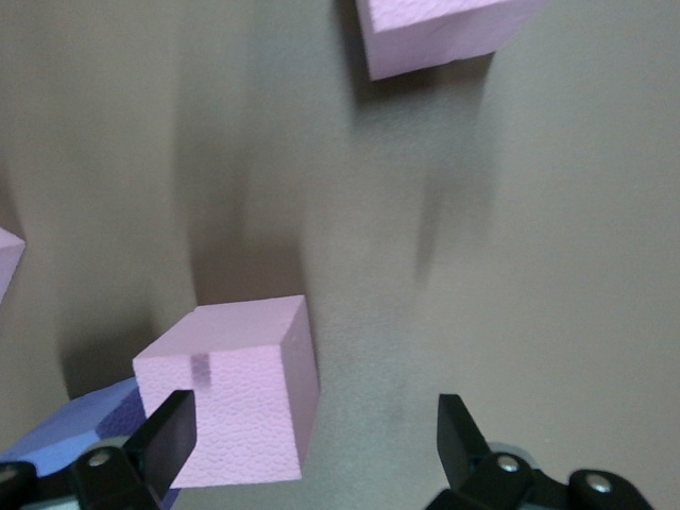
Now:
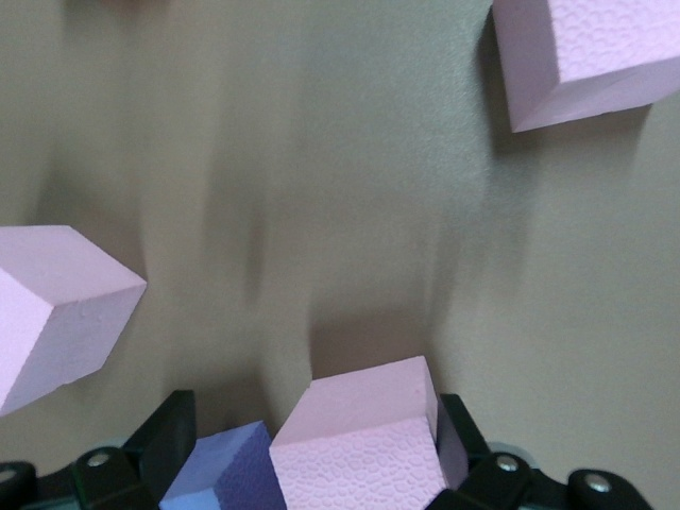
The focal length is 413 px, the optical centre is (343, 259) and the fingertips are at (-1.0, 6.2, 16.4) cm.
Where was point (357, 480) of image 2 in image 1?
[212, 395]
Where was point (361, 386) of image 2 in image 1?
[238, 315]
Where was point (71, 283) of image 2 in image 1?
out of view
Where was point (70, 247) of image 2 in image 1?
out of view
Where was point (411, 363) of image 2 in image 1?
[289, 301]
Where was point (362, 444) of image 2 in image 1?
[220, 364]
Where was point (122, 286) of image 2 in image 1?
out of view
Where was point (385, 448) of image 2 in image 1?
[240, 369]
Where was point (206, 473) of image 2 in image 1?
[91, 415]
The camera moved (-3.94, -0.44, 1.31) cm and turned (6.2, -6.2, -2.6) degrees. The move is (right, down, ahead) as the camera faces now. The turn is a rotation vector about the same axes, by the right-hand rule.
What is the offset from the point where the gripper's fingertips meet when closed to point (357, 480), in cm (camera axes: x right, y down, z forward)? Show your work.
Same point in image 1: (212, 395)
Lens distortion: small
Without the rotation = (212, 395) rotated by (-6.2, 6.2, 2.6) degrees = (248, 436)
Disparity in x = 248 - 357 = -109 px
Pixels from centre = 248 - 343 = -95 px
Depth = (focal length * move right - pixels from centre * move ahead) / disparity = (413 * (-3.94) - (-95) * 1.31) / (-109) = (-1627.22 - (-124.45)) / (-109) = -1502.77 / (-109) = 13.8 cm
Right of the camera = (x - centre x) * depth / focal length = (357 - 343) * 13.8 / 413 = 0.5 cm
Down from the camera = (y - centre y) * depth / focal length = (480 - 259) * 13.8 / 413 = 7.4 cm
Offset = (right, down, depth) - fingertips = (0.5, 7.4, 13.8) - (-1.0, 6.2, 16.4) = (1.5, 1.2, -2.6) cm
If I closed now, would that point be between the fingertips? maybe
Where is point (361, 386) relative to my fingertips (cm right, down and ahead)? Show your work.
Same point in image 1: (238, 315)
Lens distortion: small
Without the rotation = (238, 315) rotated by (-6.2, 6.2, 2.6) degrees = (279, 356)
Disparity in x = 279 - 361 = -82 px
Pixels from centre = 279 - 343 = -64 px
Depth = (focal length * move right - pixels from centre * move ahead) / disparity = (413 * (-3.94) - (-64) * 1.31) / (-82) = (-1627.22 - (-83.84)) / (-82) = -1543.38 / (-82) = 18.8 cm
Right of the camera = (x - centre x) * depth / focal length = (361 - 343) * 18.8 / 413 = 0.8 cm
Down from the camera = (y - centre y) * depth / focal length = (386 - 259) * 18.8 / 413 = 5.8 cm
Offset = (right, down, depth) - fingertips = (0.8, 5.8, 18.8) - (-1.0, 6.2, 16.4) = (1.8, -0.4, 2.4) cm
If I closed now, would that point be between the fingertips? no
